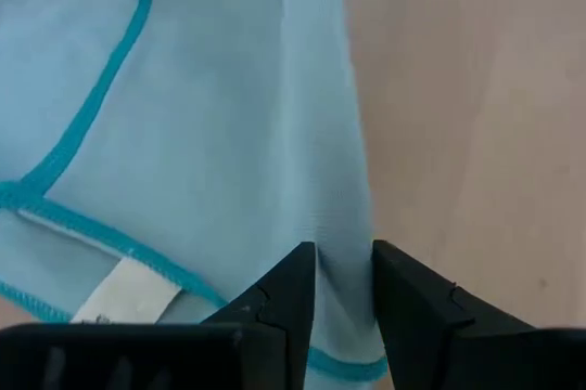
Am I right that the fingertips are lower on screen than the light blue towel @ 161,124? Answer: yes
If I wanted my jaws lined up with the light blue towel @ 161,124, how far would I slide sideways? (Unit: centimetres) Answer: left: 7.7 cm
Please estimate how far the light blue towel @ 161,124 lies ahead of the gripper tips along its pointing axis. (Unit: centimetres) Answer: 6.0 cm
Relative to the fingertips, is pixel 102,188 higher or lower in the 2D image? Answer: higher
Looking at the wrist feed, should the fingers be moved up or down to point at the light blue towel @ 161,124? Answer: up
